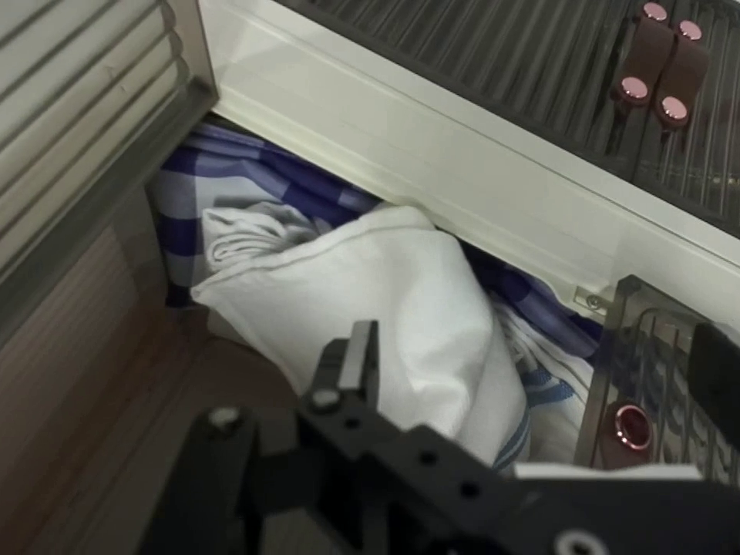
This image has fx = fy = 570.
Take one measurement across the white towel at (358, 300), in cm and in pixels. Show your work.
Real size ≈ 15.7 cm
Edge pixels: (207, 243), (510, 358)
Apparent size = √((510 − 207)² + (358 − 243)²) = 324 px
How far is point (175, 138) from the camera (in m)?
0.231
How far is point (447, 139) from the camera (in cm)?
25.8
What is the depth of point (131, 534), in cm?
40.6
